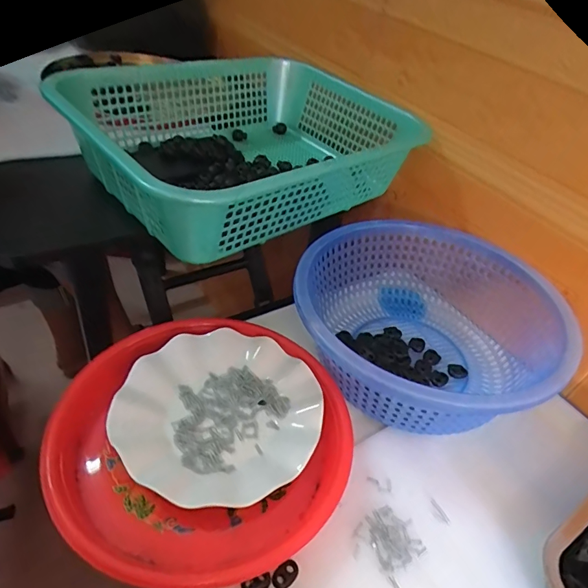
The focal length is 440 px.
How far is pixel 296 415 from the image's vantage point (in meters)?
0.424

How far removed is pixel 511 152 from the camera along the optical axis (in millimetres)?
500

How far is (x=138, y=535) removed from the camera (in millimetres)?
340

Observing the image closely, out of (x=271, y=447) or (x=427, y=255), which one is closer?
(x=271, y=447)

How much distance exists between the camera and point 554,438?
0.461 m

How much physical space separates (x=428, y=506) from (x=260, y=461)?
153 mm

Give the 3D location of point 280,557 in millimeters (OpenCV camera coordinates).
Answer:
(-10, 188, 316)

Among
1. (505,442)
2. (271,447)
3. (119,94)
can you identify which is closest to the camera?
(271,447)

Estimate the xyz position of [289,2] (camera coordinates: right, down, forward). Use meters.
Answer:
(-0.007, -0.446, 0.679)

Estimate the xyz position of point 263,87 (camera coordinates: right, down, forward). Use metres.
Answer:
(-0.046, -0.307, 0.659)

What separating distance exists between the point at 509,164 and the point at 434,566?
42.1cm

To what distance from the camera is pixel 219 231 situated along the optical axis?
0.407 meters

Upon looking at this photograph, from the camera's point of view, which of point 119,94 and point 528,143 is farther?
point 119,94

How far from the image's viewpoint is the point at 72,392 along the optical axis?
1.290 feet

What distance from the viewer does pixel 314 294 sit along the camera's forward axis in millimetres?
511

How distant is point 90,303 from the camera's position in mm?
1065

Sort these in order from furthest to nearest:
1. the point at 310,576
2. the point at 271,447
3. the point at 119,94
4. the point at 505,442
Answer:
the point at 119,94 → the point at 505,442 → the point at 271,447 → the point at 310,576

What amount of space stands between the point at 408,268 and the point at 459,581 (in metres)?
0.349

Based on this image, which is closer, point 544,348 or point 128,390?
point 128,390

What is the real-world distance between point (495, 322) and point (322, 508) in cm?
32.0

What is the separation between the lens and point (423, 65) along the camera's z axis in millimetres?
567

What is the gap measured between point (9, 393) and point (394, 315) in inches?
40.73

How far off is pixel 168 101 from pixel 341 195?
0.267 meters
